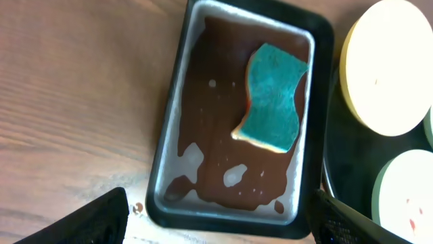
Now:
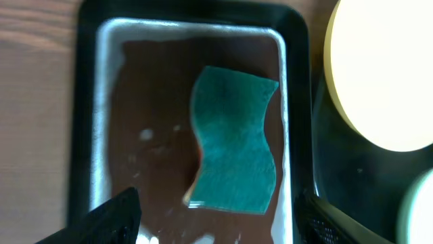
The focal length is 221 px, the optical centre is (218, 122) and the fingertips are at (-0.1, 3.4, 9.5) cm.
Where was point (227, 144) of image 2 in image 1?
[271, 98]
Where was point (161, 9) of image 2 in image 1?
[238, 0]
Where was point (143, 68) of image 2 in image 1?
[216, 37]
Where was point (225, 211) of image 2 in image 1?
[261, 146]
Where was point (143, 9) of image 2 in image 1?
out of view
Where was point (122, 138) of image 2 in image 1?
[195, 82]
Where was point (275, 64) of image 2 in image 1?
[305, 56]
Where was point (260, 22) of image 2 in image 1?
[301, 25]
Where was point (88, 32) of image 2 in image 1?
[190, 7]
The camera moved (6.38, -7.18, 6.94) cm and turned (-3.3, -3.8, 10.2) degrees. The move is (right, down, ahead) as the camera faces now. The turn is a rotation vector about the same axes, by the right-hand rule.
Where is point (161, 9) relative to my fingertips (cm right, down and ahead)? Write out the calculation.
In image 1: (238, 0)
Lens distortion: small
Corrected for the turn = (238, 0) rotated by (3.3, 3.8, -10.2) degrees = (230, -21)
Parallax in x = 230 - 161 = 69 px
Pixels from centre = 230 - 218 = 12 px
Depth = (focal length · move right - pixels from centre · move ahead) / parallax = (221 · 6.38 - 12 · 6.94) / 69 = (1409.98 - 83.28) / 69 = 1326.7 / 69 = 19.2 cm
Right of the camera = (x - centre x) · depth / focal length = (161 - 218) · 19.2 / 221 = -5.0 cm
Down from the camera = (y - centre y) · depth / focal length = (9 - 122) · 19.2 / 221 = -9.8 cm
From the fingertips = (right, down, depth) - fingertips = (-5.0, -9.8, 19.2) - (-0.1, 3.4, 9.5) = (-4.9, -13.2, 9.7) cm
Between the fingers? no
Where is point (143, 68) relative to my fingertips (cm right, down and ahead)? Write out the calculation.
In image 1: (216, 37)
Lens distortion: small
Corrected for the turn = (216, 37) rotated by (3.3, 3.8, -10.2) degrees = (214, 23)
Parallax in x = 214 - 143 = 71 px
Pixels from centre = 214 - 218 = -4 px
Depth = (focal length · move right - pixels from centre · move ahead) / parallax = (221 · 6.38 - (-4) · 6.94) / 71 = (1409.98 - (-27.76)) / 71 = 1437.74 / 71 = 20.2 cm
Right of the camera = (x - centre x) · depth / focal length = (143 - 218) · 20.2 / 221 = -6.9 cm
Down from the camera = (y - centre y) · depth / focal length = (68 - 122) · 20.2 / 221 = -4.9 cm
From the fingertips = (right, down, depth) - fingertips = (-6.9, -4.9, 20.2) - (-0.1, 3.4, 9.5) = (-6.8, -8.3, 10.7) cm
Between the fingers? no
